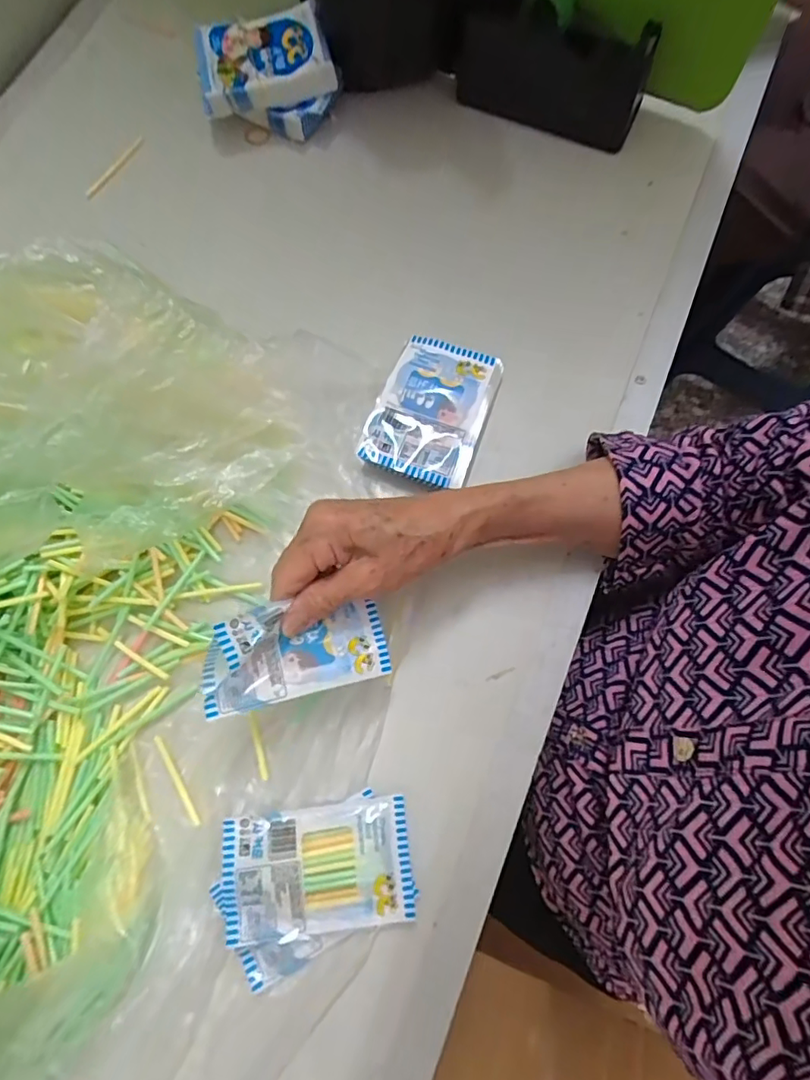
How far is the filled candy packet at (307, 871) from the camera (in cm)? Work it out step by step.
Opposite edges: (222, 886), (410, 857)
True size ≈ 10.9 cm
Size in the image = √((410 - 222)² + (886 - 857)²) = 190 px
Focal length ≈ 560 px
Depth = focal length × true size / size in the image = 560 × 10.9 / 190 = 32.1 cm
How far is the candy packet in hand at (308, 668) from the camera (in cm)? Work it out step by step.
Opposite edges: (202, 672), (383, 625)
True size ≈ 10.5 cm
Size in the image = √((383 - 202)² + (672 - 625)²) = 187 px
Depth = focal length × true size / size in the image = 560 × 10.5 / 187 = 31.4 cm
